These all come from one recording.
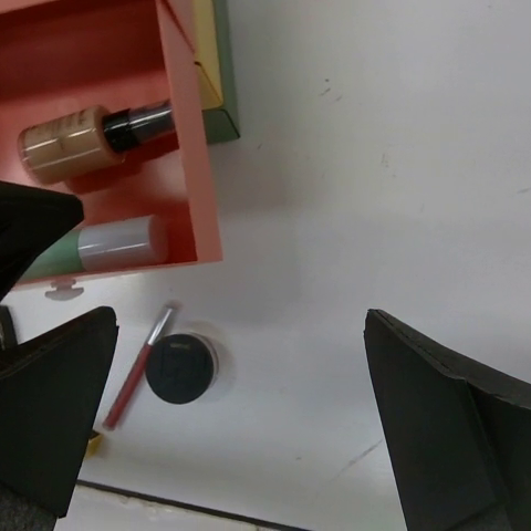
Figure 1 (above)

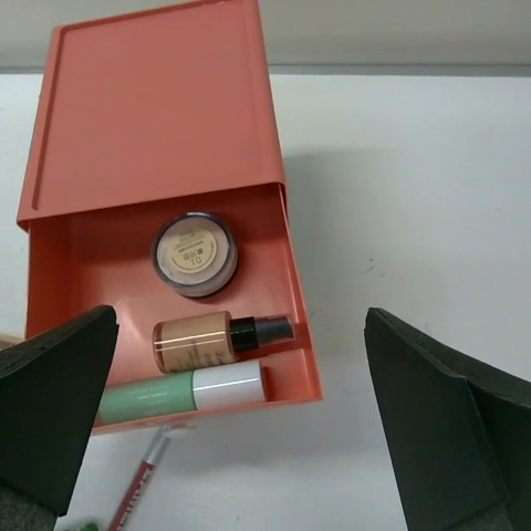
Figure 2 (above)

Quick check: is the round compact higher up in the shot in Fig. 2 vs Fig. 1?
yes
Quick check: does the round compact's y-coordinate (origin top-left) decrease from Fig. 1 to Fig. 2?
yes
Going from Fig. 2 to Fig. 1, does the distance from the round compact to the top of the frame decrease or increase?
increase
